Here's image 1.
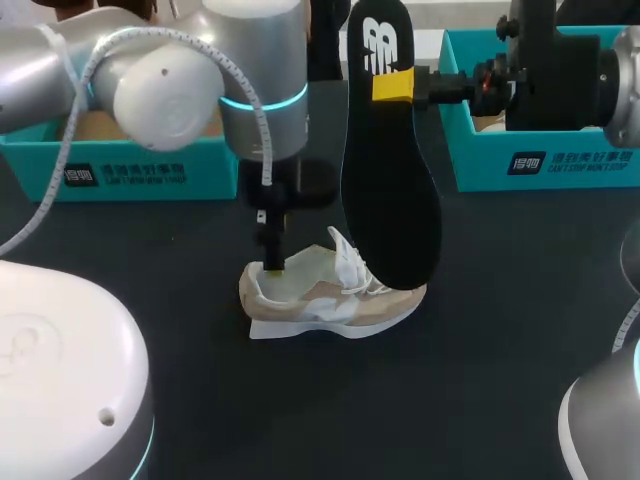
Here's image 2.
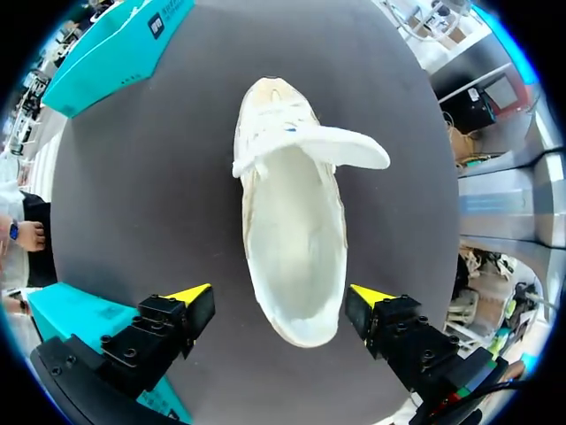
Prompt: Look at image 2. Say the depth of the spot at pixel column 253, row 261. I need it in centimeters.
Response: Approximately 14.5cm

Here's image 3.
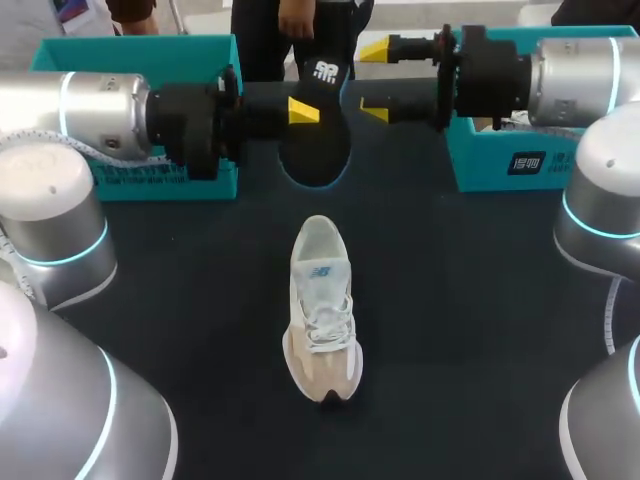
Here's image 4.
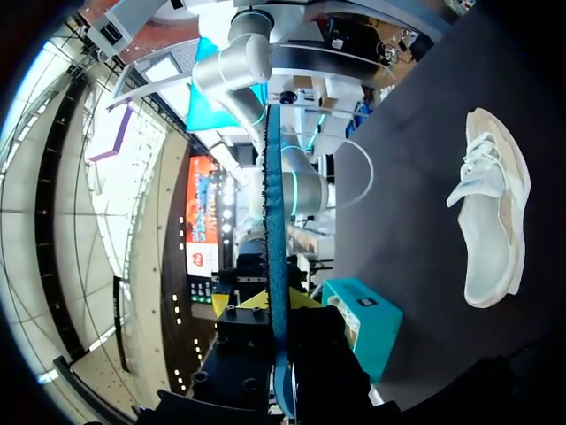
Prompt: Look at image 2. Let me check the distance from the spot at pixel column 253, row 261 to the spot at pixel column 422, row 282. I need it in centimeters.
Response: Approximately 32.4cm

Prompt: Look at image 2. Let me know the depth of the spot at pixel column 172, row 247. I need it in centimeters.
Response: Approximately 22.0cm

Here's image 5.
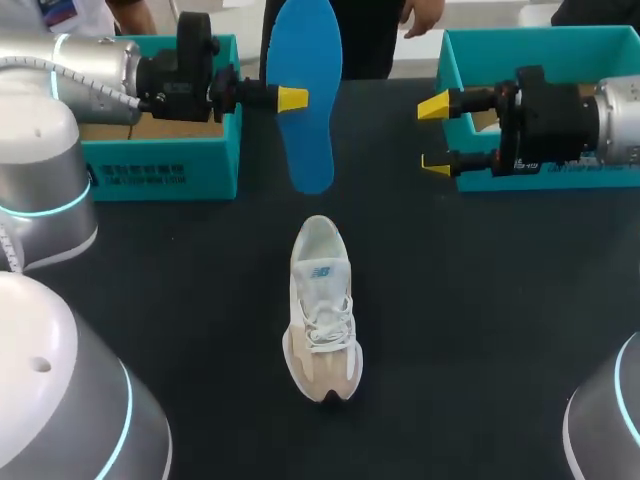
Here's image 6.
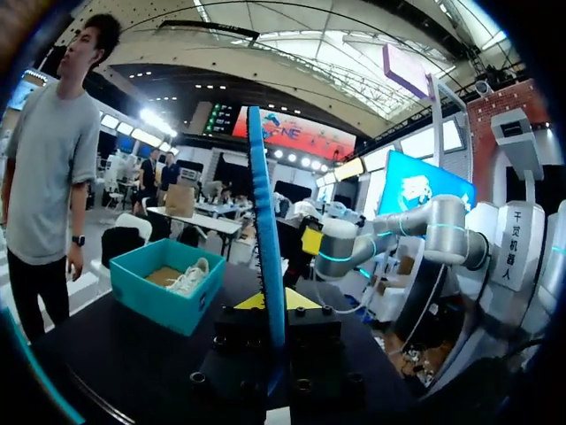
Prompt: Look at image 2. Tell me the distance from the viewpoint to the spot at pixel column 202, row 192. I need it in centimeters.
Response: Approximately 22.5cm

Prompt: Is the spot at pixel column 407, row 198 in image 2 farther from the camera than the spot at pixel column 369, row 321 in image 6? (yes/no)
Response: No

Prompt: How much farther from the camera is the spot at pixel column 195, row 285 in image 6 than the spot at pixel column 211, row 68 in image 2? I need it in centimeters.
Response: 31.2cm

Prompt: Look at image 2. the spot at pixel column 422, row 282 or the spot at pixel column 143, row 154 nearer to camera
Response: The spot at pixel column 143, row 154

